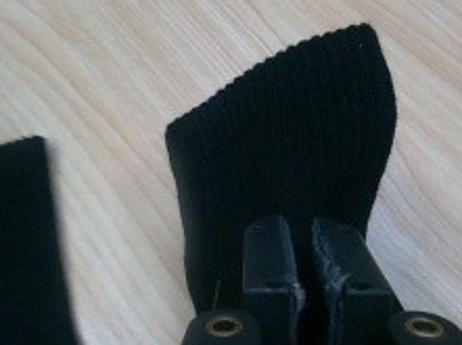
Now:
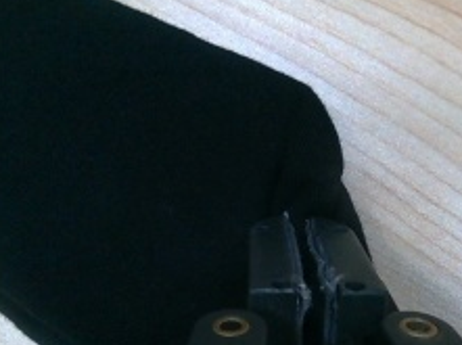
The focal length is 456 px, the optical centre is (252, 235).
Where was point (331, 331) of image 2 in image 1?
on the gripper
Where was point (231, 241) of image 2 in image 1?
moved
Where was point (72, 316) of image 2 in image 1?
out of view
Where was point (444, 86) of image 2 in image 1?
out of view
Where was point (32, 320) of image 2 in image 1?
out of view
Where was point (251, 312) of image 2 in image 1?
on the gripper
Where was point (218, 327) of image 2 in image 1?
on the gripper
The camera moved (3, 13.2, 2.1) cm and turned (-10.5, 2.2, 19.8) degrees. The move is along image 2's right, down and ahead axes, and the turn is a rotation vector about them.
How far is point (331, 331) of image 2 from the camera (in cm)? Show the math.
In image 1: it moves with the camera, so can't triangulate
Estimated depth ≈ 7.6 cm
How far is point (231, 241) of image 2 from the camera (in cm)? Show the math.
In image 1: it moved, so can't triangulate
Estimated depth ≈ 9.8 cm
